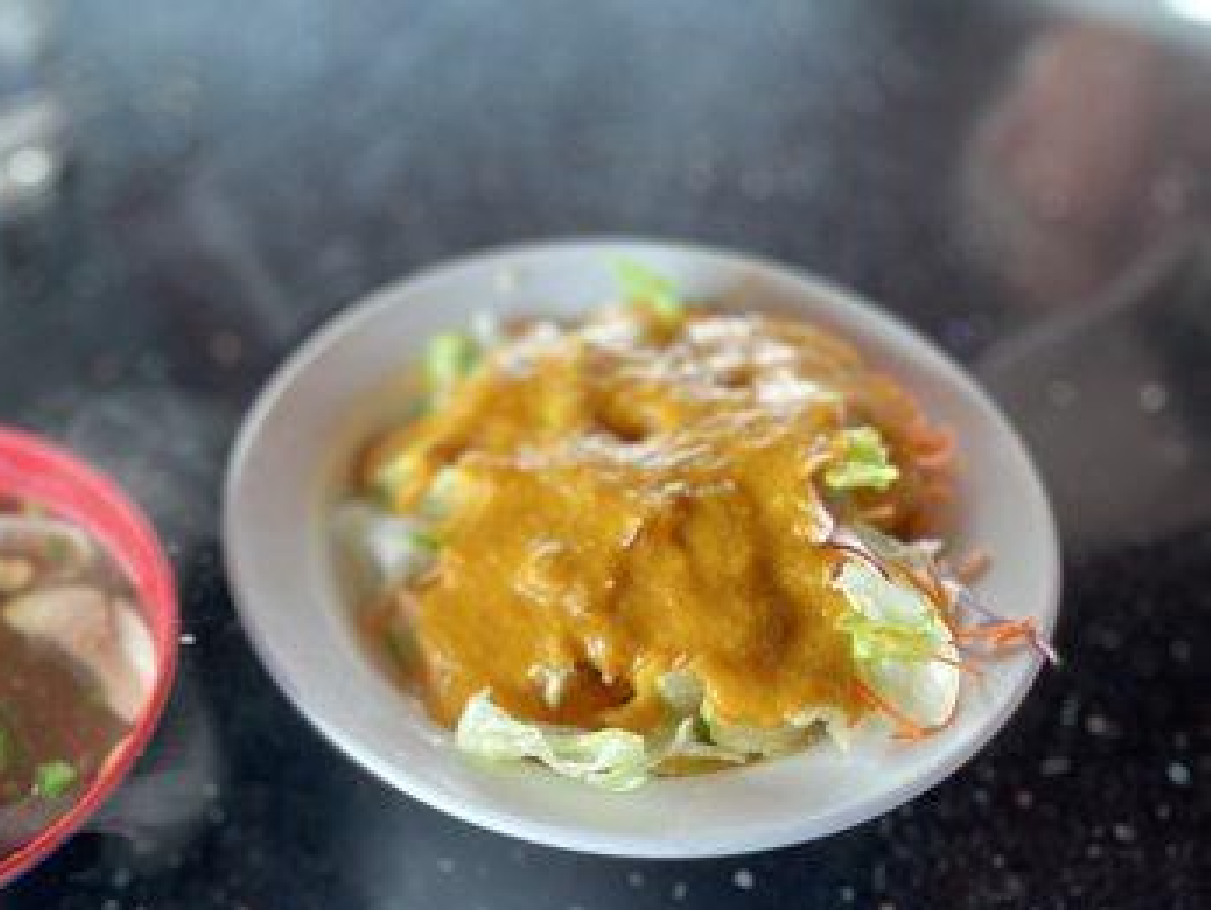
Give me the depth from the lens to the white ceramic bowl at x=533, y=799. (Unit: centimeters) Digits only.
47.2

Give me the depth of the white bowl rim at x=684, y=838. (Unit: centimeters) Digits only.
46.2

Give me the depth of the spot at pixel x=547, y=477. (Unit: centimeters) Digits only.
50.2

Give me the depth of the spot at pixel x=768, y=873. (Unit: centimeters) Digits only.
50.8

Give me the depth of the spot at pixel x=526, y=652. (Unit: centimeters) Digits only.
48.7

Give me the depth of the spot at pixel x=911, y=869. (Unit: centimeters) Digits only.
50.8

